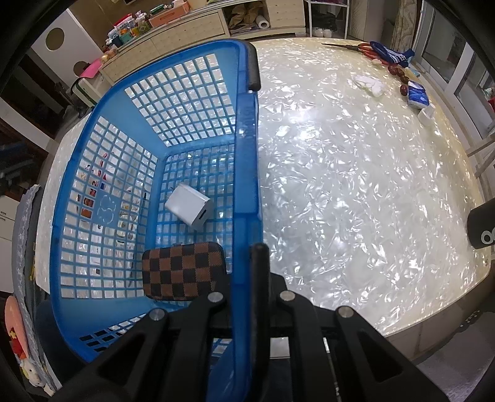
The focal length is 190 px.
> What width must the gripper clear to close on the white charger? (Unit: cm) Format: JSON
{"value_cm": 5.3}
> How far off is the checkered case at (184, 269) from the white charger at (189, 206)? (Unit: cm) Format: JSON
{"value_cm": 7.0}
> Camera-to-white charger range? (Unit: cm) Format: JSON
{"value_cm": 20.2}
